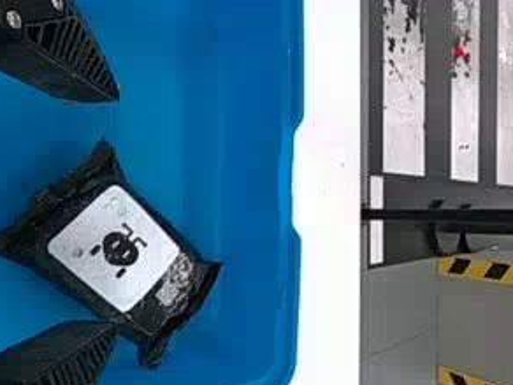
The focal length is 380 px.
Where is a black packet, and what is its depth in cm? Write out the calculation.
Position in the image: (90, 238)
Endpoints: (42, 190), (174, 332)
Size in pixels = √((174 - 42)² + (332 - 190)²) = 194 px
Physical size ≈ 12.3 cm
Depth = focal length · physical size / size in pixels = 380 · 12.3 / 194 = 24.1 cm
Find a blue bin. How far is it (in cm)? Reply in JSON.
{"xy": [199, 125], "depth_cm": 31.1}
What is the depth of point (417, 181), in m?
2.028
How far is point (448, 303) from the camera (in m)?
2.133
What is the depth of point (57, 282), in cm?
22.2
